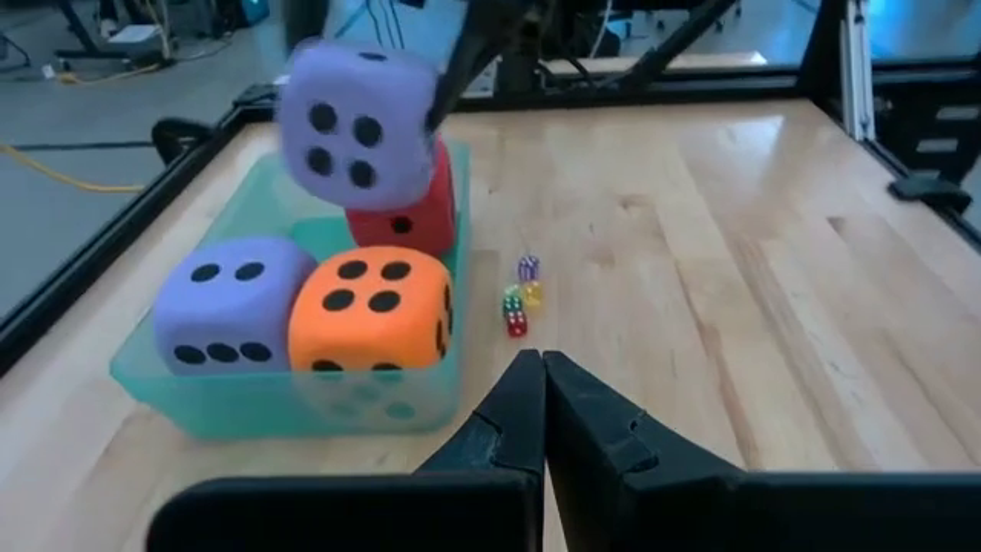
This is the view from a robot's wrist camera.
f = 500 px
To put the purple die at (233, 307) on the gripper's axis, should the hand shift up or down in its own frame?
In the gripper's frame, pointing straight at the purple die at (233, 307) requires the gripper to move down.
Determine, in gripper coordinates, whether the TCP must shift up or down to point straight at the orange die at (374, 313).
For pointing at the orange die at (374, 313), the required vertical shift in the gripper frame is down.
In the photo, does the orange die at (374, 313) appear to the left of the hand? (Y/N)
Y
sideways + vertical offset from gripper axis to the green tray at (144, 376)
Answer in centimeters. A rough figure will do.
The in-plane displacement from the gripper axis to the green tray at (144, 376) amounts to 19 cm to the left and 8 cm down.
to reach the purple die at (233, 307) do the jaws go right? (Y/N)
N
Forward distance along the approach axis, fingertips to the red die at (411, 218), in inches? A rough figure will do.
The red die at (411, 218): 9 in.
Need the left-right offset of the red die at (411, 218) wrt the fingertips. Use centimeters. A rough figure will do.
My estimate is 6 cm to the left.
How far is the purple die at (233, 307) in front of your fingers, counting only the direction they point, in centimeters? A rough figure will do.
That'd be 14 cm.
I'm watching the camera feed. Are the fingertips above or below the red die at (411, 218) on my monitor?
In the picture, the fingertips are below the red die at (411, 218).
